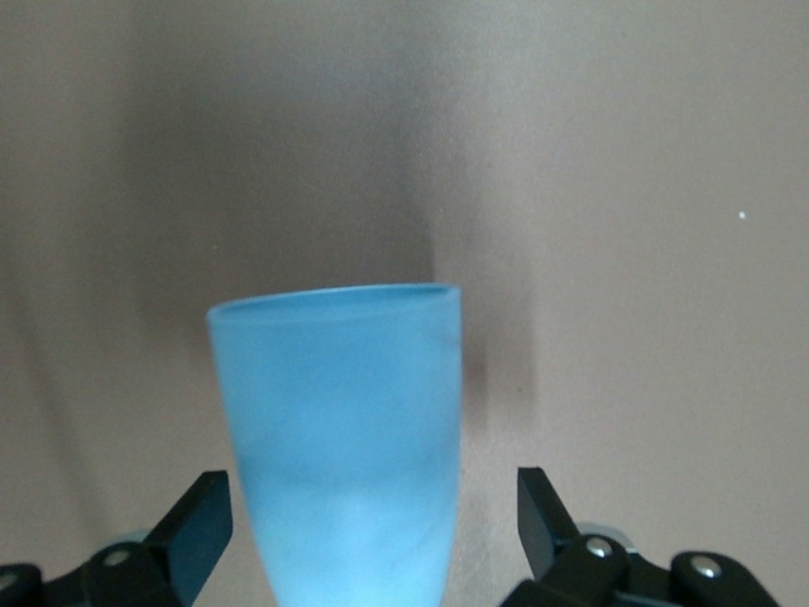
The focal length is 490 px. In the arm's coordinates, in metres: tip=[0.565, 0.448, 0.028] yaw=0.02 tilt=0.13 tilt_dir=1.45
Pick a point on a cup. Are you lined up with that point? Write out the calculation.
Cup: at (335, 429)
Where the gripper would land: (375, 483)
Gap right in the image ≈ -0.008 m
Gap up in the image ≈ 0.027 m
Image right, in the arm's axes = (cos(yaw), sin(yaw)) = (cos(0.02), sin(0.02)) = (1.000, 0.020)
Image up, in the arm's axes = (-sin(yaw), cos(yaw)) = (-0.020, 1.000)
Move = gap right × image right + gap up × image up = -0.008 × (1.000, 0.020) + 0.027 × (-0.020, 1.000) = (-0.009, 0.027) m
Target = tip + move = (0.565, 0.448) + (-0.009, 0.027) = (0.556, 0.475) m
Length of the move = √((-0.009)² + 0.027²) = 0.028 m
Lined up (within 0.02 m)? 0.028 ≥ 0.02, so no
